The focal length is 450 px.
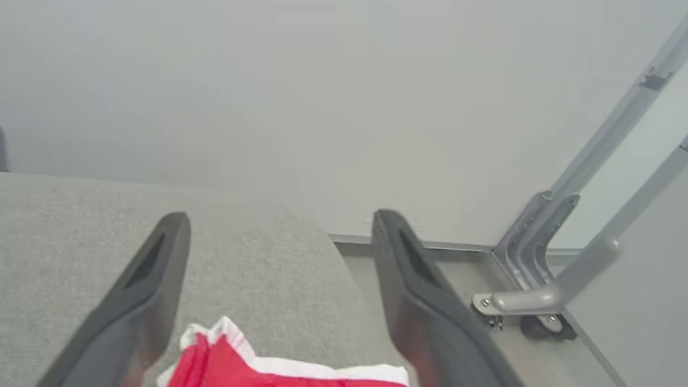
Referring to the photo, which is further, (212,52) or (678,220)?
(678,220)

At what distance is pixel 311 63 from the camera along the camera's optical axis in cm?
60.4

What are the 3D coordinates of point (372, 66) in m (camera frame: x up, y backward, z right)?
(0.176, -0.635, 0.036)

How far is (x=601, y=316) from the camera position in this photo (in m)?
0.827

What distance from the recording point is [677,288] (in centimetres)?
73.3

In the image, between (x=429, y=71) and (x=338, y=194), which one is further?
(x=338, y=194)

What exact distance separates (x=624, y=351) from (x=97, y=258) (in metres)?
0.813

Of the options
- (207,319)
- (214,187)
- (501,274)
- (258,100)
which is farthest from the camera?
(501,274)

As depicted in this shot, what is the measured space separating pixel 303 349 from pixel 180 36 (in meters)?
0.415

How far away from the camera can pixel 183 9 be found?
1.662 ft

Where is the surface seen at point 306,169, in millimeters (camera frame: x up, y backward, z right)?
(39, -725, -61)

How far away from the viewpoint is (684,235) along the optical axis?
0.733 metres

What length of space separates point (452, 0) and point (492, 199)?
0.426m

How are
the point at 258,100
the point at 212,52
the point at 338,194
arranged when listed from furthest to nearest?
the point at 338,194 > the point at 258,100 > the point at 212,52

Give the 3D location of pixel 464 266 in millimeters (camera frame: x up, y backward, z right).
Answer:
(-148, -981, 242)

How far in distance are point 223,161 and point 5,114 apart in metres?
0.295

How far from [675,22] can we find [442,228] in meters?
0.488

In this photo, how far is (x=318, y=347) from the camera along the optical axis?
28.8 cm

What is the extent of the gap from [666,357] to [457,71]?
1.705 ft

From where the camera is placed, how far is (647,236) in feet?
2.566

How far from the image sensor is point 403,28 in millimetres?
613

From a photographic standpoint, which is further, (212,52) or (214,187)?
(214,187)

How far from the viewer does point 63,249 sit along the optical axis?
10.53 inches
